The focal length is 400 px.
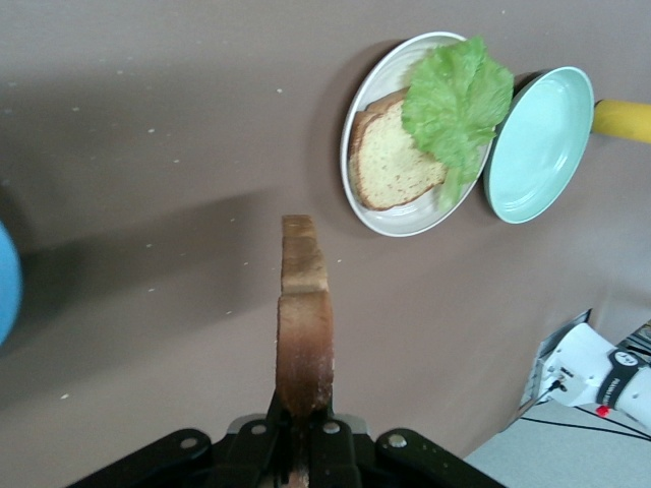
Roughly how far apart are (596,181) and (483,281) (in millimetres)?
285

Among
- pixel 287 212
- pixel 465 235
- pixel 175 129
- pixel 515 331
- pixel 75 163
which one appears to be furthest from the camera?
pixel 515 331

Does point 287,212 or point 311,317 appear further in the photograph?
point 287,212

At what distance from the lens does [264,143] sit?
33.2cm

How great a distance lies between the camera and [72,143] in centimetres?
26.0

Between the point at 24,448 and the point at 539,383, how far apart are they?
0.97 meters

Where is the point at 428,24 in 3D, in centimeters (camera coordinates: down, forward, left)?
(-21.0, 36.6, -9.3)

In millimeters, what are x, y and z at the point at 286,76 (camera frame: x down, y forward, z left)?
(-139, 317, 35)

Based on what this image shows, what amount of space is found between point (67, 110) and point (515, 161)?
1.614ft

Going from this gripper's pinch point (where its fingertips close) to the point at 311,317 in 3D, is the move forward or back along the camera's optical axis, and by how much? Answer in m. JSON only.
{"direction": "back", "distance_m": 0.041}

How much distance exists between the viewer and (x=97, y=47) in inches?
9.69

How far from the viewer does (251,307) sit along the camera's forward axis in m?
0.40

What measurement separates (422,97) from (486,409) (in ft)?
2.40

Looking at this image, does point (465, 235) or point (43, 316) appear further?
point (465, 235)

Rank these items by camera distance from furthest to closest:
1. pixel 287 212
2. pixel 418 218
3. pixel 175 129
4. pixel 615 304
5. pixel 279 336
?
pixel 615 304
pixel 418 218
pixel 287 212
pixel 175 129
pixel 279 336

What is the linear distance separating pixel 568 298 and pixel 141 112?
868 millimetres

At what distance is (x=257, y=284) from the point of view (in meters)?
0.39

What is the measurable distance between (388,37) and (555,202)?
43.8 cm

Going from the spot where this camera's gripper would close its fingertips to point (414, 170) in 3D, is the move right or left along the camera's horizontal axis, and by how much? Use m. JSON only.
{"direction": "right", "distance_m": 0.097}

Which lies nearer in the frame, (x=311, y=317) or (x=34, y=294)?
(x=311, y=317)

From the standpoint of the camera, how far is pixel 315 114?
0.34m

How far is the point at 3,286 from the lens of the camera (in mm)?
254

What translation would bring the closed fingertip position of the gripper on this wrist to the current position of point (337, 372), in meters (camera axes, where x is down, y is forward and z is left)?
(0.100, 0.349, -0.021)

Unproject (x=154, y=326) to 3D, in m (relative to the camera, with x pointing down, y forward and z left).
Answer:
(0.070, 0.348, 0.155)

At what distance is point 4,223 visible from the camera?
10.10 inches

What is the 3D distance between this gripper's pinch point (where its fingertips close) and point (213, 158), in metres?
0.22

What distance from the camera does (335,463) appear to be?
9.5 centimetres
